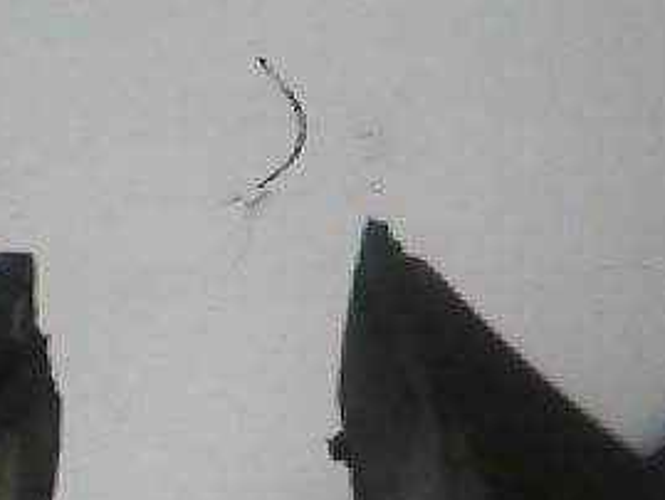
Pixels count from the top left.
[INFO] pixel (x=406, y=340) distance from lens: 10.7 centimetres
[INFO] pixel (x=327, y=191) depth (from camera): 35.4 centimetres
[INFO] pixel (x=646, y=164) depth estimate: 36.3 centimetres
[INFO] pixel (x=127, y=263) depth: 34.4 centimetres
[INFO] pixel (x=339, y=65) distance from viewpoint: 36.5 centimetres
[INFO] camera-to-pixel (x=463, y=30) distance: 37.1 centimetres
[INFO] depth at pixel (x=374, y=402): 11.9 centimetres
